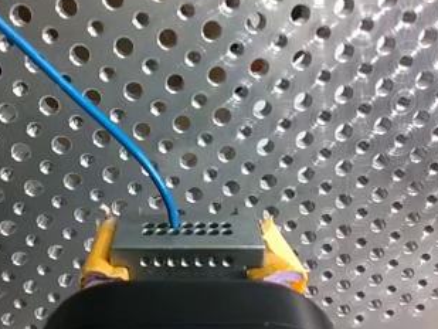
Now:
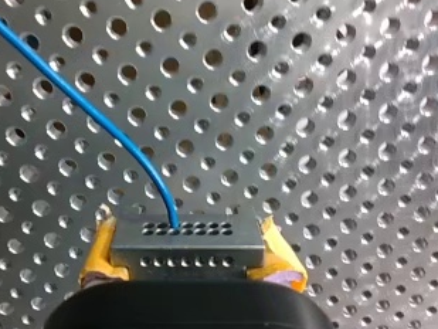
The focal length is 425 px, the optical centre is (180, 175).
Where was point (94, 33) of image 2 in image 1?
out of view
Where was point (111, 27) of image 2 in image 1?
out of view
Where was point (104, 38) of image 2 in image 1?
out of view
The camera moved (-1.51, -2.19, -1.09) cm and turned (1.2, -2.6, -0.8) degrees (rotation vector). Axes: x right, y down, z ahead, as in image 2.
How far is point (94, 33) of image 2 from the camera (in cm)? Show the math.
Match in image 1: out of view, so can't triangulate
Estimated depth ~ 19.1 cm
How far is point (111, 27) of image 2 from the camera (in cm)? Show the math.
Match in image 1: out of view, so can't triangulate
Estimated depth ~ 19.2 cm
